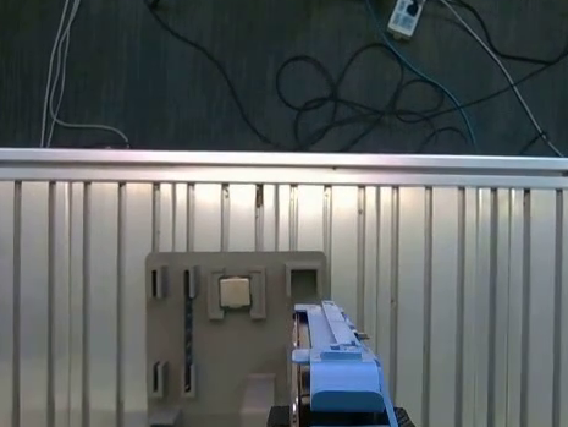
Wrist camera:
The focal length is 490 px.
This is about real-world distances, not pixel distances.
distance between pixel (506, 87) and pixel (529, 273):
105 centimeters
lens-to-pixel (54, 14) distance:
146 centimeters
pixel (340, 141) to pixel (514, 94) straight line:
54 centimeters
